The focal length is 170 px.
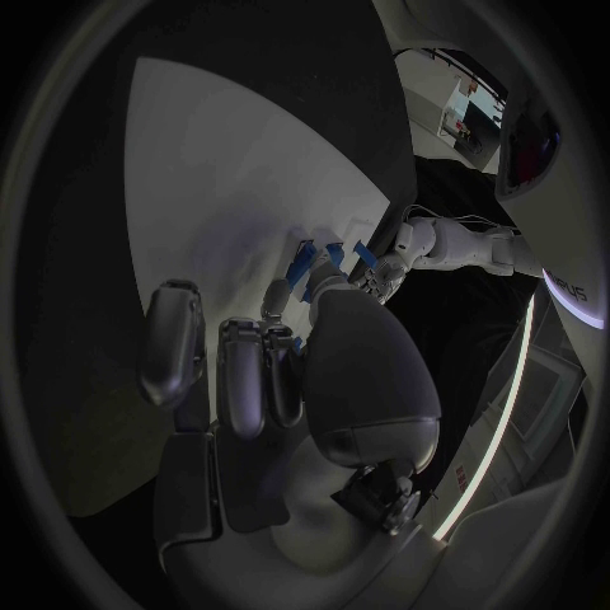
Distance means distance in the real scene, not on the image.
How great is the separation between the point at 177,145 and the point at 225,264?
0.223 ft

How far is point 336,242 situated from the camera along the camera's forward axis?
174mm

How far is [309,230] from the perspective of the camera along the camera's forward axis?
0.517ft

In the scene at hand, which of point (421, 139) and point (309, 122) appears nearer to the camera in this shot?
point (309, 122)

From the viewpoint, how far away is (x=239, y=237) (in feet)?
0.339

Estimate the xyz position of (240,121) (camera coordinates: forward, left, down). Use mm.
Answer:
(60, 28, -69)

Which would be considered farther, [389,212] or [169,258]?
[389,212]

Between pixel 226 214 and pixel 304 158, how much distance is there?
6.1 centimetres

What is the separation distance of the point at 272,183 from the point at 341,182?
8.3 centimetres

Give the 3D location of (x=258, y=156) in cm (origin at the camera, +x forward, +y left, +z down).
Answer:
(7.9, 2.3, -6.5)

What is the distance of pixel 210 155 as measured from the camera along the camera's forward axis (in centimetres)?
6.0

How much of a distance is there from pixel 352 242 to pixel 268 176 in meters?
0.188

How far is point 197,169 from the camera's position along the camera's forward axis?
0.060 m

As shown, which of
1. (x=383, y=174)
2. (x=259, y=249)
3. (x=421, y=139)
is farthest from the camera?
(x=421, y=139)

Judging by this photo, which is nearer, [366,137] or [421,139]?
[366,137]

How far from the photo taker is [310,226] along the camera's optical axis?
156 mm

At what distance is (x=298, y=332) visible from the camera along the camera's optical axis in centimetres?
34.9

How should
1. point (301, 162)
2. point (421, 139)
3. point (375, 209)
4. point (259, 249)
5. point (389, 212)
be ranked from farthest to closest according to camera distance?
point (421, 139) → point (389, 212) → point (375, 209) → point (259, 249) → point (301, 162)

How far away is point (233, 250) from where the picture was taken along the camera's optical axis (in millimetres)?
106

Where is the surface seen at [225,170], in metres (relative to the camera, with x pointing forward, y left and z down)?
(0.071, 0.037, -0.053)

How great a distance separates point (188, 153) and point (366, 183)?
197mm

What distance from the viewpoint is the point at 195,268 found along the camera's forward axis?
0.090 m
